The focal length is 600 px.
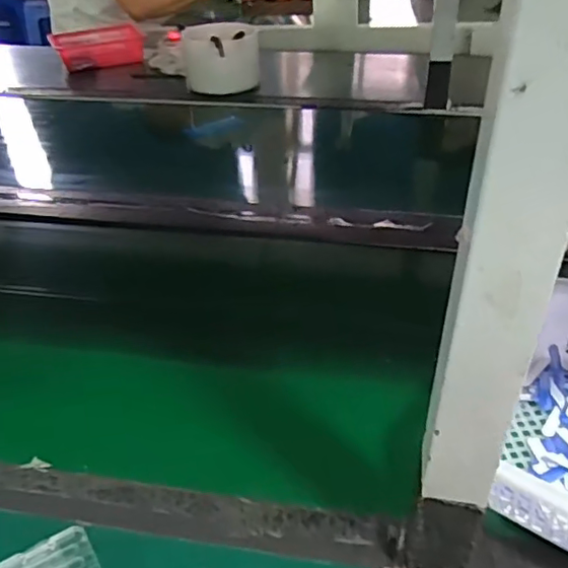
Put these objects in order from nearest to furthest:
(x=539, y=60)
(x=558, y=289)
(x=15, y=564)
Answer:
1. (x=539, y=60)
2. (x=15, y=564)
3. (x=558, y=289)

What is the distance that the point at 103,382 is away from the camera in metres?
0.737

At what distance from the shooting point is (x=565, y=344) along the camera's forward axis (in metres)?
0.601

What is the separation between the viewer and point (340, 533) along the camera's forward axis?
1.519ft

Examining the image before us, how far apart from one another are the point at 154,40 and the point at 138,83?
207 millimetres

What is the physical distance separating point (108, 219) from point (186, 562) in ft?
1.861

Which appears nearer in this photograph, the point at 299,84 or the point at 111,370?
the point at 111,370

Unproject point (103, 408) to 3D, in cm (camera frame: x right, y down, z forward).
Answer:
(-22.0, 15.2, 73.3)

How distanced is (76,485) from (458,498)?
1.033 ft

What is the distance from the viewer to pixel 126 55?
1.495 metres

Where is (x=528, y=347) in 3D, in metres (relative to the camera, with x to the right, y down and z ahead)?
(0.120, 0.031, 0.293)

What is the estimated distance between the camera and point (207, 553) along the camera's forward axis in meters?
0.449

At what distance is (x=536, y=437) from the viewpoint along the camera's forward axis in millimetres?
533

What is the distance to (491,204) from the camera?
25.7 centimetres

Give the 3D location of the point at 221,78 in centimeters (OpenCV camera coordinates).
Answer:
(-13.0, -42.7, 124.5)

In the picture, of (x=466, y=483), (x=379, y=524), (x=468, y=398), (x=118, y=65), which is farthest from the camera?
(x=118, y=65)

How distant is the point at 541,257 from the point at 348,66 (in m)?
1.513

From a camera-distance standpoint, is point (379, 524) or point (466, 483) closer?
point (466, 483)

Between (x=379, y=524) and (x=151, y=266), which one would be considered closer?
(x=379, y=524)

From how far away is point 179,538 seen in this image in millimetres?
456

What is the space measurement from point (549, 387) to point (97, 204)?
0.654m

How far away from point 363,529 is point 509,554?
4.26 inches

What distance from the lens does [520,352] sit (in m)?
0.295
